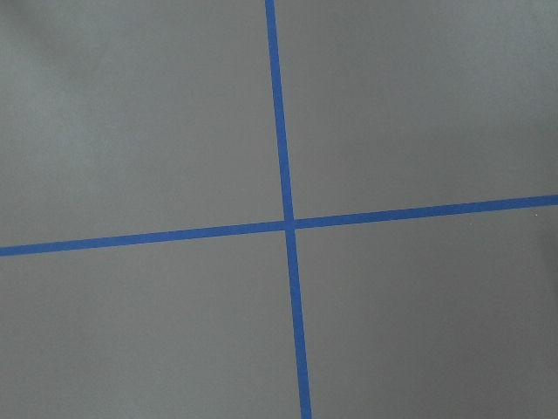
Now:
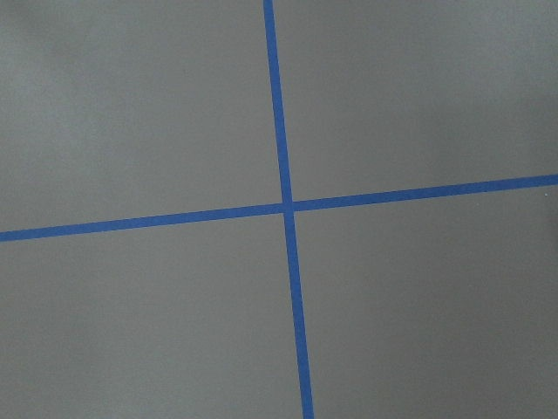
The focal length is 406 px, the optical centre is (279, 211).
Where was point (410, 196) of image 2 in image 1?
[406, 216]
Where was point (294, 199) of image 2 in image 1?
[295, 217]
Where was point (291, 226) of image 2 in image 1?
[292, 243]
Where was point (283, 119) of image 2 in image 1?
[286, 140]
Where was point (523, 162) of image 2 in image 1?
[515, 184]
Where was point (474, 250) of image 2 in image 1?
[468, 267]
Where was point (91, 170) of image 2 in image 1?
[102, 188]
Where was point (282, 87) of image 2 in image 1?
[284, 111]
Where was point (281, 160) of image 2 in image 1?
[283, 179]
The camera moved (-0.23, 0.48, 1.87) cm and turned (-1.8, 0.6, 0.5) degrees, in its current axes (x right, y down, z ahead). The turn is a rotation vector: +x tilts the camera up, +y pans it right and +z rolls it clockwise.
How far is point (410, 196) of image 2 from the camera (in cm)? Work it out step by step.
Match in image 1: (406, 216)
Lens distortion: small
Without the rotation = (406, 216) rotated by (1.8, -0.6, -0.5) degrees = (401, 202)
Shift in x = 401 - 410 = -9 px, too small to triangulate
Depth by eye ~ 38.9 cm
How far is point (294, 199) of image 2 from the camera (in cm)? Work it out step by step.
Match in image 1: (295, 217)
Lens distortion: small
Without the rotation = (295, 217) rotated by (1.8, -0.6, -0.5) degrees = (291, 204)
Shift in y = 204 - 199 = 5 px, too small to triangulate
Depth by eye ~ 39.7 cm
